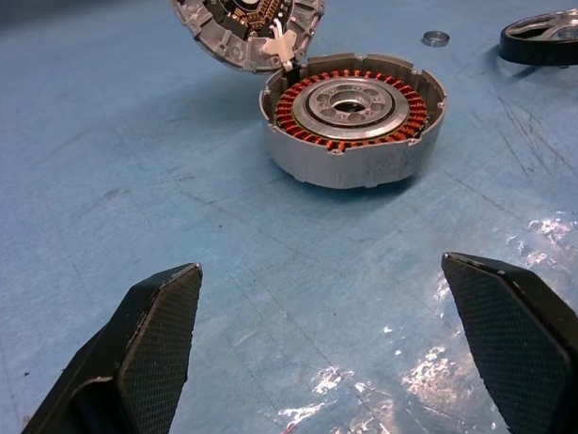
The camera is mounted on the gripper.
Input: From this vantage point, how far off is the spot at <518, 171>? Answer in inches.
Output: 7.5
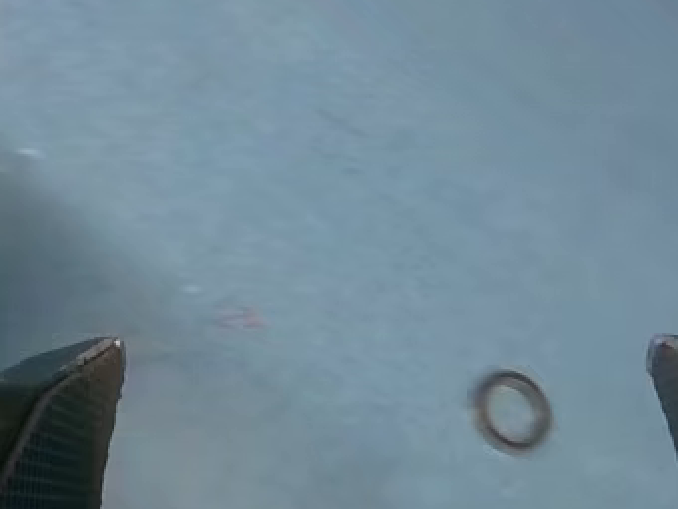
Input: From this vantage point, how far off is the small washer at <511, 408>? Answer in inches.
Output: 9.1
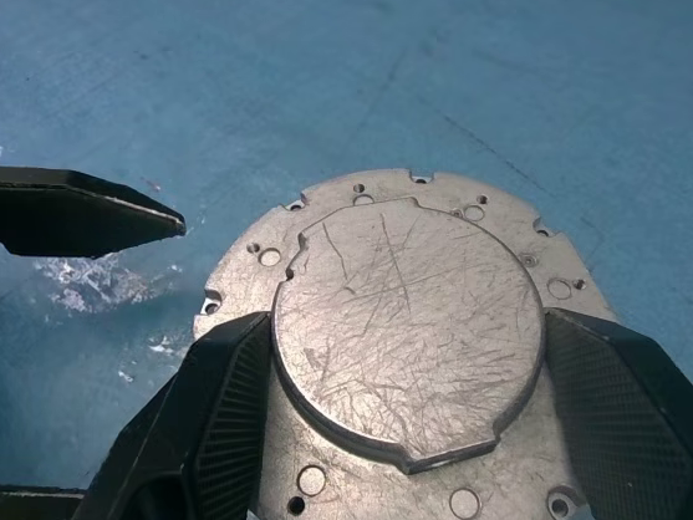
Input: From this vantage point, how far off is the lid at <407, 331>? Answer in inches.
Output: 3.9
